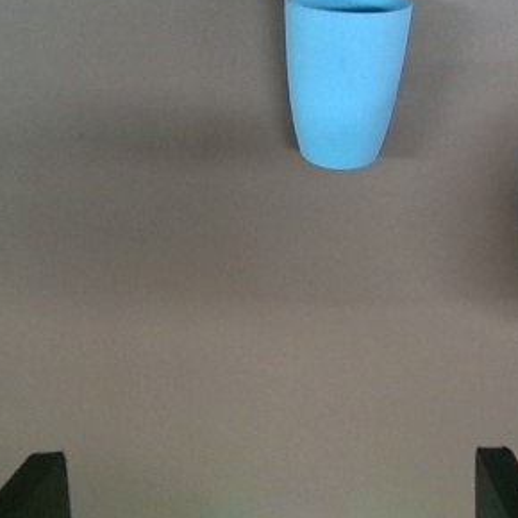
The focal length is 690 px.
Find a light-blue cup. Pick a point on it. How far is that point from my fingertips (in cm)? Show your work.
Where the fingertips would meet: pixel (273, 459), depth ≈ 16.4 cm
Light-blue cup: pixel (347, 31), depth ≈ 40.6 cm
Ahead = object depth - fingertip depth = 40.6 - 16.4 = 24.2 cm
Right of the fingertips ≈ 2.8 cm
Down from the fingertips ≈ -16.4 cm
Straight-line distance = √(ahead² + right² + down²) = √(24.2² + 2.8² + (-16.4)²) = 29.4 cm
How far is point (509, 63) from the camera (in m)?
0.468
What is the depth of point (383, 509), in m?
0.643
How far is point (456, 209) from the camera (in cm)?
51.5
